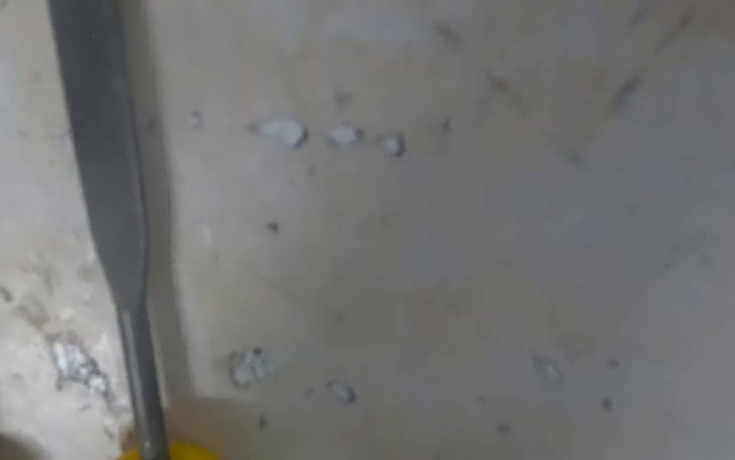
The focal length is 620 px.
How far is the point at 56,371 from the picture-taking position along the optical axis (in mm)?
76

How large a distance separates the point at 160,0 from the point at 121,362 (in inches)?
1.62

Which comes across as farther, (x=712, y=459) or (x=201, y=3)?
(x=712, y=459)

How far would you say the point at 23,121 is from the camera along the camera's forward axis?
2.71 inches

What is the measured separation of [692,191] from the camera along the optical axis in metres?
0.080

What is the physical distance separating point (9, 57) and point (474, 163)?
0.053 metres

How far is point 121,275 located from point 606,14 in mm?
57

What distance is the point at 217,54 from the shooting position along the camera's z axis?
0.231 feet

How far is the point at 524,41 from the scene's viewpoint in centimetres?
7.4

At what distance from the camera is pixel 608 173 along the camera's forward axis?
79mm

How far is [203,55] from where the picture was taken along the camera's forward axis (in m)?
0.070

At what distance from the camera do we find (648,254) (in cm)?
8.2

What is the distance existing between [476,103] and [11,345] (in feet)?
0.207

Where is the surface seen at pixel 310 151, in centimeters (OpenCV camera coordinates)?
(-0.7, -0.8, 7.4)

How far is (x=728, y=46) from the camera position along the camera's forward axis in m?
0.077

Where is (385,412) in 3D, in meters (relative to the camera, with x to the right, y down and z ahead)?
(0.002, 0.022, 0.083)

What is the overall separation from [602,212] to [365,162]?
0.085ft

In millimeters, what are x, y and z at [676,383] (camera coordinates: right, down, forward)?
(35, 18, 86)

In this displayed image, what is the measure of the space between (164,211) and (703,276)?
0.198 feet
